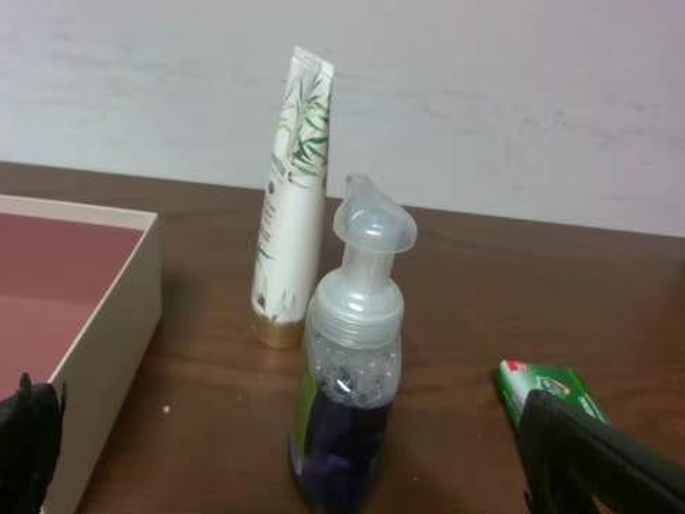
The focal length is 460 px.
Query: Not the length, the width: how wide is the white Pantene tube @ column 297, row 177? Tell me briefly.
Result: The white Pantene tube @ column 297, row 177 measures 3.9 cm across.
